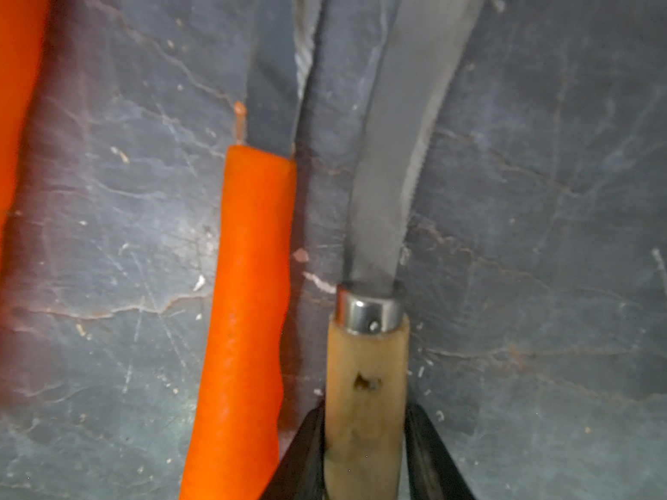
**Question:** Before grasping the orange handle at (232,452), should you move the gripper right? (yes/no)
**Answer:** no

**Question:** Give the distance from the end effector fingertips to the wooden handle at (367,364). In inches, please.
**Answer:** 1.6 in

